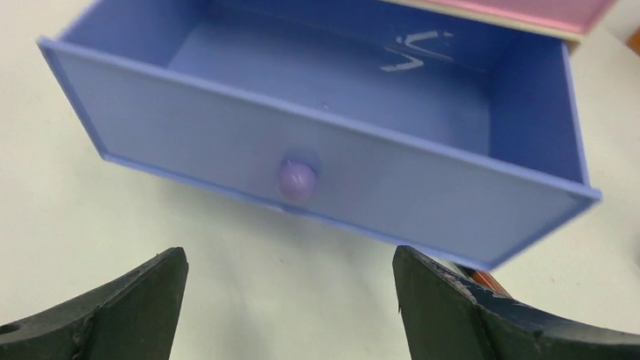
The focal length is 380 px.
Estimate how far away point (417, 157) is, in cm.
14.6
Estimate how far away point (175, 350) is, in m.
0.25
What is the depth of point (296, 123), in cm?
15.0
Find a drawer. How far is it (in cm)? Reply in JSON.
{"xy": [367, 113], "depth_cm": 24.2}
